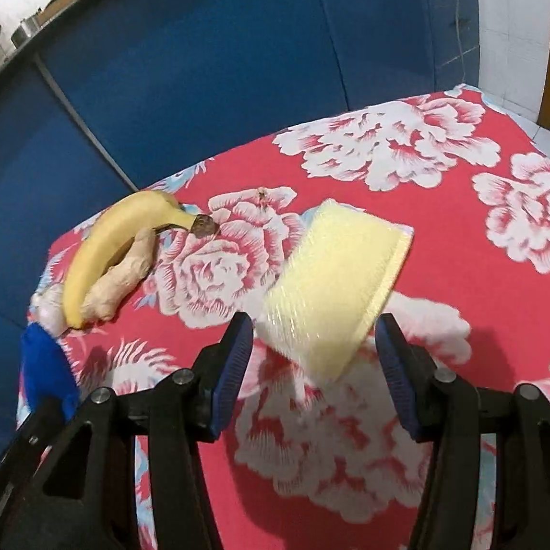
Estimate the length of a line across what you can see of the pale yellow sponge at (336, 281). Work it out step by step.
True span ≈ 8.4 cm
Edge pixels: (290, 359), (375, 216)
Span in pixels = √((375 − 290)² + (359 − 216)²) = 166 px
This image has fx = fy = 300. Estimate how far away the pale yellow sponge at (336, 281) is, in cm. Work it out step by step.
Depth = focal length × true span / span in pixels = 300 × 8.4 / 166 = 15.2 cm
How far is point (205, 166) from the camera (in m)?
0.259
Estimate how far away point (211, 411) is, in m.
0.066
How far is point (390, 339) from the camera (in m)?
0.096
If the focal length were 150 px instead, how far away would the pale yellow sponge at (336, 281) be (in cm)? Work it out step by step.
Depth = focal length × true span / span in pixels = 150 × 8.4 / 166 = 7.6 cm
